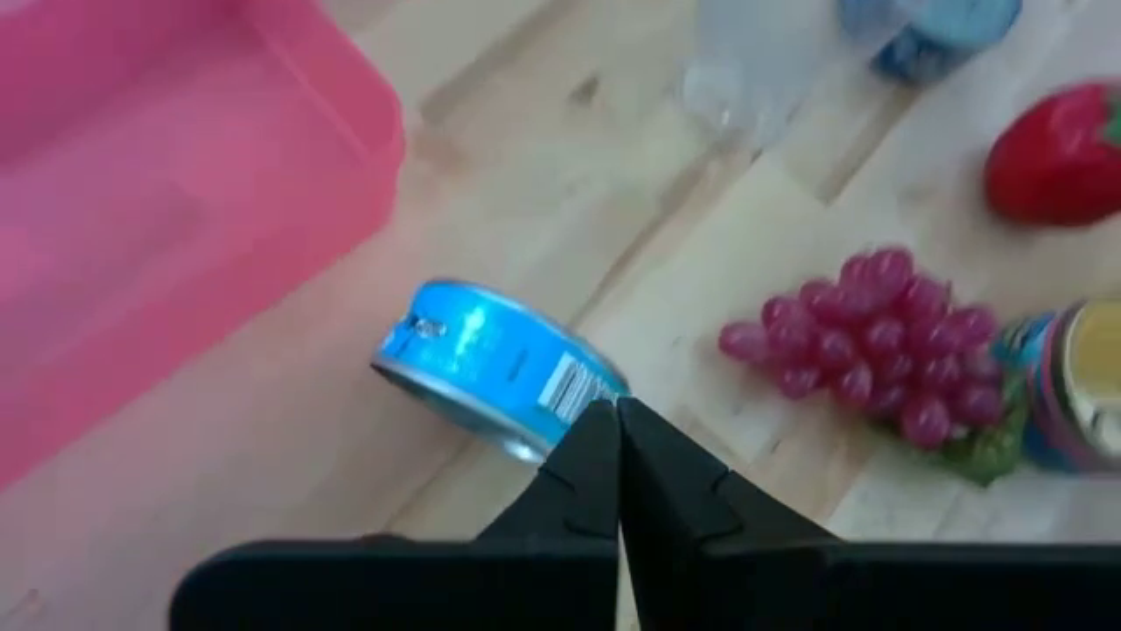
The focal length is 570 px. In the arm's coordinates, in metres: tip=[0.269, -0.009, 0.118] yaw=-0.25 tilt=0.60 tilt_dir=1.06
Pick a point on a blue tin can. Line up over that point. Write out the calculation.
Blue tin can: pixel (496, 365)
Spot straight below the gripper: (536, 437)
Gap right in the image ≈ -0.021 m
Gap up in the image ≈ 0.017 m
Image right, in the arm's axes = (cos(yaw), sin(yaw)) = (cos(-0.25), sin(-0.25)) = (0.969, -0.247)
Image up, in the arm's axes = (-sin(yaw), cos(yaw)) = (0.247, 0.969)
Move = gap right × image right + gap up × image up = -0.021 × (0.969, -0.247) + 0.017 × (0.247, 0.969) = (-0.016, 0.022) m
Goal = tip + move = (0.269, -0.009) + (-0.016, 0.022) = (0.253, 0.013) m
Length of the move = √((-0.016)² + 0.022²) = 0.027 m
Lined up before moving (within 0.02 m)? 0.027 ≥ 0.02, so no
